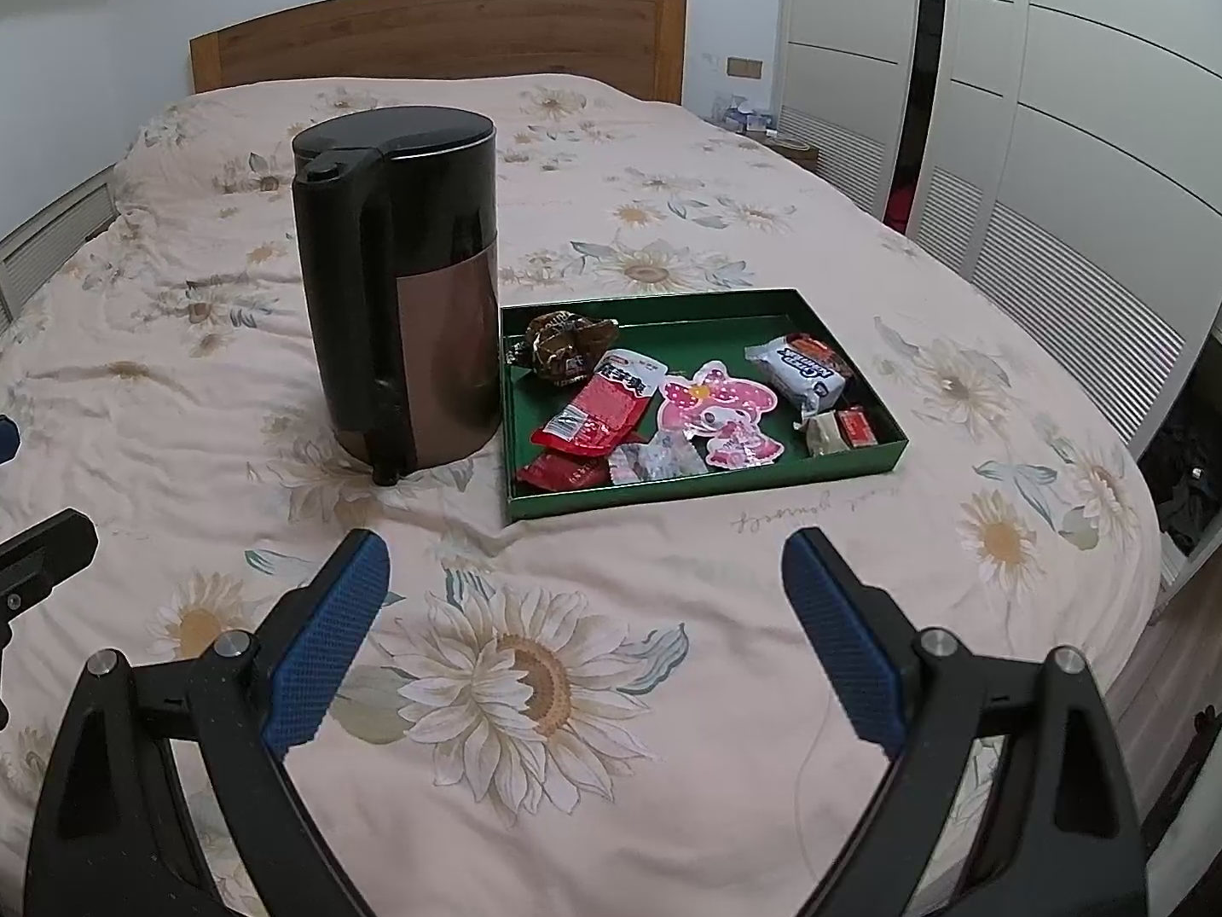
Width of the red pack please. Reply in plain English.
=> The red pack: about 4.9cm.
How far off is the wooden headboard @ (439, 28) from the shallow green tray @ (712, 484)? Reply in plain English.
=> Around 179.6cm, point to point.
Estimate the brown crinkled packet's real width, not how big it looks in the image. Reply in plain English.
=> Somewhere near 6.2cm.
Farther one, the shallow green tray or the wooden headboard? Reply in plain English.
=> The more distant is the wooden headboard.
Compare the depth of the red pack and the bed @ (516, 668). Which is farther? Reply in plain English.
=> The red pack is deeper.
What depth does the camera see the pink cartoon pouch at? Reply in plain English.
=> It's roughly 39.7cm from the lens.
